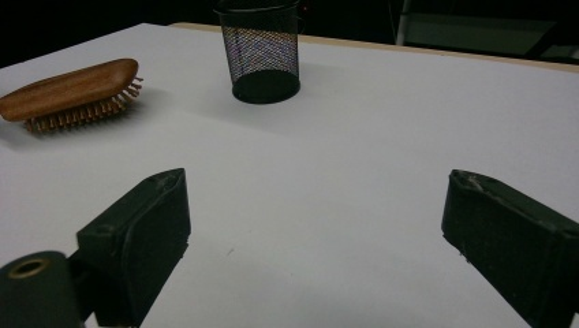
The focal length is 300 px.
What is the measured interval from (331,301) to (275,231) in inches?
2.27

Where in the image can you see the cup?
(261,51)

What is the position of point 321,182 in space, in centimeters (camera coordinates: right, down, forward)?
(2.5, 1.5, 23.1)

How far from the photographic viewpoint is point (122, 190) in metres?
0.237

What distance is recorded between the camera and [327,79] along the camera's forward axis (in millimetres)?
372

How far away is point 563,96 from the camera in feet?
1.009

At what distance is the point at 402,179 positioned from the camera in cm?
22.8

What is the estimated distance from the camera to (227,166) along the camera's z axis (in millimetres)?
254

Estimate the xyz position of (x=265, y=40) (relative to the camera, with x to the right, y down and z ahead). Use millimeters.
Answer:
(-23, -121, 292)

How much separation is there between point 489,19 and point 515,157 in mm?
1550

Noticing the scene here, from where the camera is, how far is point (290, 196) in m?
0.222

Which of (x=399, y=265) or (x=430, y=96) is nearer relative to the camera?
(x=399, y=265)

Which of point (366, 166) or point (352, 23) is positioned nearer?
point (366, 166)

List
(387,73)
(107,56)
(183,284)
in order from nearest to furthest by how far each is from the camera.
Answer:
(183,284), (387,73), (107,56)

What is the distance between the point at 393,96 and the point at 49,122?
1.200 ft

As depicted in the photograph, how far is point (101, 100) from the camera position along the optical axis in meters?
0.303

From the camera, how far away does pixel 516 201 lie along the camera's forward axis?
7.0 cm

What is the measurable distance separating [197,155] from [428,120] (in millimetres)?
222
